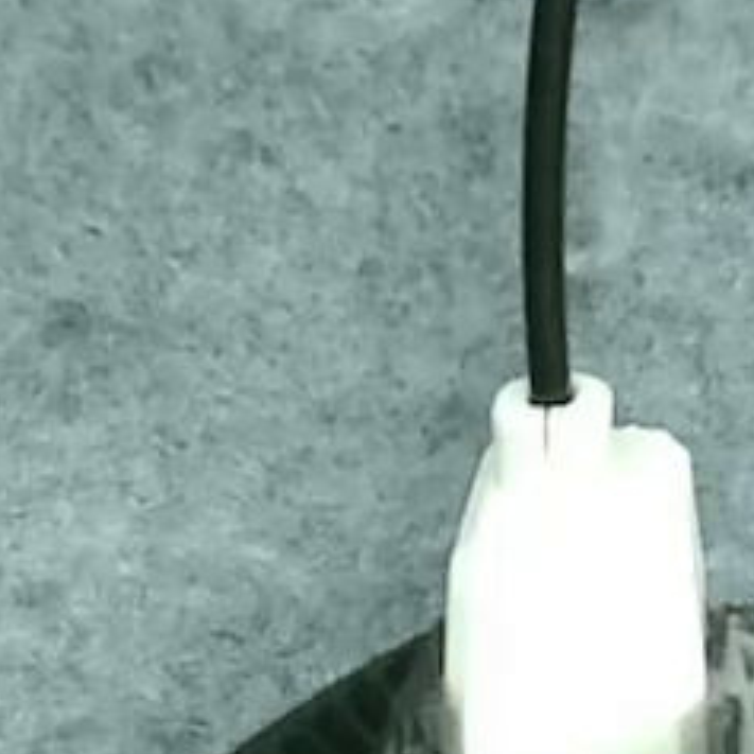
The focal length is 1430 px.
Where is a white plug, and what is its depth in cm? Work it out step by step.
Pixel: (574, 599)
Edges: (453, 717), (701, 710)
Size in the image = sqrt((701 - 453)^2 + (717 - 710)^2) = 248 px
Physical size ≈ 2.0 cm
Distance = focal length * physical size / size in the image = 1430 * 2.0 / 248 = 11.5 cm
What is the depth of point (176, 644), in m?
0.14
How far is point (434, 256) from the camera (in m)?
0.12
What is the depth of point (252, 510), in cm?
13.2
